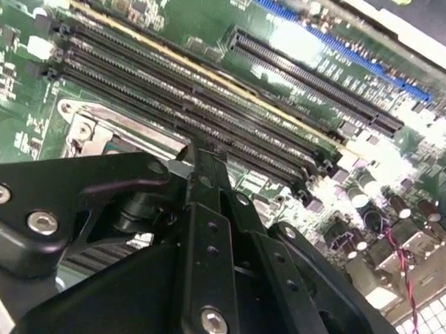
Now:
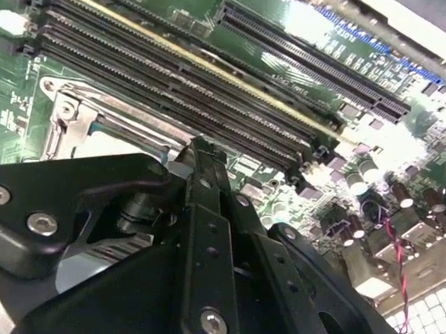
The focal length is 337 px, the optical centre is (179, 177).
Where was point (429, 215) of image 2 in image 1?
[425, 225]
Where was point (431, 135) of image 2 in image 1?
[422, 149]
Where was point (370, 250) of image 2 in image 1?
[373, 262]
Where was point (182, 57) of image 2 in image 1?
[195, 79]
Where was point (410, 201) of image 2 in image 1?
[408, 212]
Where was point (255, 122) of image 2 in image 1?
[262, 139]
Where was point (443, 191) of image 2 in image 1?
[436, 203]
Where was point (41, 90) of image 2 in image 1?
[58, 112]
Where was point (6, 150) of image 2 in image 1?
hidden
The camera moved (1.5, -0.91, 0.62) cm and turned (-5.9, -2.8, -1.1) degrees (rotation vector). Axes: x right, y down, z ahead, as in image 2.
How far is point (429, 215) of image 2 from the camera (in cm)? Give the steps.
Same point in image 1: (425, 225)
Lens distortion: small
Corrected for the turn = (425, 225) rotated by (5.9, 2.8, 1.1) degrees = (448, 196)
Shift in x = 448 - 429 = 19 px
Pixels from centre = 448 - 179 = 269 px
Depth = (focal length * move right - pixels from centre * move ahead) / shift = (337 * 1.5 - 269 * 0.62) / 19 = (505.5 - 166.78) / 19 = 338.72 / 19 = 17.8 cm
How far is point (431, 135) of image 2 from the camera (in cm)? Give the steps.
Same point in image 1: (422, 149)
Lens distortion: small
Corrected for the turn = (422, 149) rotated by (5.9, 2.8, 1.1) degrees = (452, 117)
Shift in x = 452 - 431 = 21 px
Pixels from centre = 452 - 179 = 273 px
Depth = (focal length * move right - pixels from centre * move ahead) / shift = (337 * 1.5 - 273 * 0.62) / 21 = (505.5 - 169.26) / 21 = 336.24 / 21 = 16.0 cm
